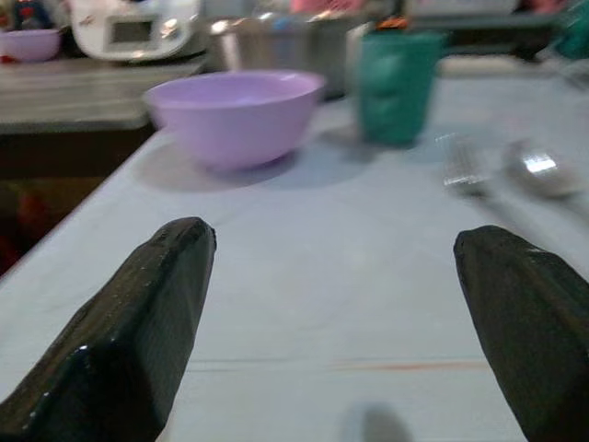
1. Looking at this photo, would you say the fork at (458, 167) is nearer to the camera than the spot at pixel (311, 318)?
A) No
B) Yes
A
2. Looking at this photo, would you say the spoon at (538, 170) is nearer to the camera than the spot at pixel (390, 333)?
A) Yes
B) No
B
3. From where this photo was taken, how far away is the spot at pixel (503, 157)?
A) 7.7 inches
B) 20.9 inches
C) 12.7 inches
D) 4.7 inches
C
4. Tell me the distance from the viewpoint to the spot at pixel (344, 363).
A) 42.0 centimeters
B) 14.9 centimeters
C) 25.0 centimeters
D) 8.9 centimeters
B
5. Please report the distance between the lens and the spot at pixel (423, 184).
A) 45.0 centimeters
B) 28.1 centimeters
B
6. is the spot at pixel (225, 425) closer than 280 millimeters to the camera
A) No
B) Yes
B
